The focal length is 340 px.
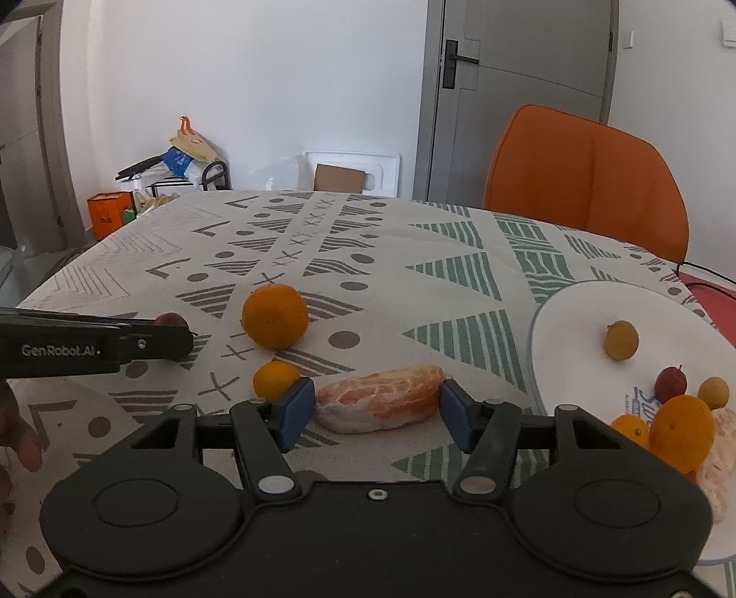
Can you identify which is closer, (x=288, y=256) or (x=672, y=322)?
(x=672, y=322)

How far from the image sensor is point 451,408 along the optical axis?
0.120 m

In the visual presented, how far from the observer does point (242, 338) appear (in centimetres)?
20.4

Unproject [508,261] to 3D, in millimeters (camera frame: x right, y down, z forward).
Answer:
(117, -38, 292)

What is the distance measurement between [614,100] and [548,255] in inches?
58.12

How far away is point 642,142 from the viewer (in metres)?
0.522

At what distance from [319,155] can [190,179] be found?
0.666m

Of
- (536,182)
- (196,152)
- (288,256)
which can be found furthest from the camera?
(196,152)

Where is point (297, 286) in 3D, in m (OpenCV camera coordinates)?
(-0.057, -0.012, 0.239)

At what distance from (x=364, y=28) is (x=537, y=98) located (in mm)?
831

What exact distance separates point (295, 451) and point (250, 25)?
1867 millimetres

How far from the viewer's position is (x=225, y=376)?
17.7 cm

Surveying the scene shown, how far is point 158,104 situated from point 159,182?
0.507m

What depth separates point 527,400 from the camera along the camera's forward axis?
169 mm

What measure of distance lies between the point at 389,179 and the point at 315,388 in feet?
4.942

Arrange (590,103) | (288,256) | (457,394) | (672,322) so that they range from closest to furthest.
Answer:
(457,394), (672,322), (288,256), (590,103)

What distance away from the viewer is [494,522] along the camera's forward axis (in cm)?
4.6

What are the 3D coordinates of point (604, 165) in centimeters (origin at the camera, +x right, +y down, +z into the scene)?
(46.8, -28.6, 55.4)

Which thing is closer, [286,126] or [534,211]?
[534,211]

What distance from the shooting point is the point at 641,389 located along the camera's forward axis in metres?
0.170

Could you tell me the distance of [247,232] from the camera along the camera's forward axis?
12.84 inches

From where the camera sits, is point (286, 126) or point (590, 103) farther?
point (286, 126)

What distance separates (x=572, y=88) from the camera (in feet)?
3.724
